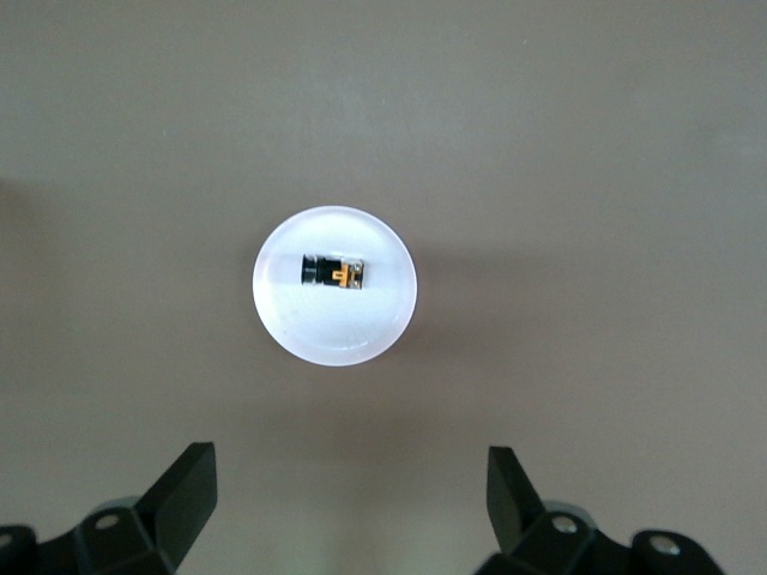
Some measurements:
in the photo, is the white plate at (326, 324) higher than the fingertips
yes

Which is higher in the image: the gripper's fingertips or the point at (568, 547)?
the gripper's fingertips

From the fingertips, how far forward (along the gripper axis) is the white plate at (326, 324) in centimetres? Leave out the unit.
38.0

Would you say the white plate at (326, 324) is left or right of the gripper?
left

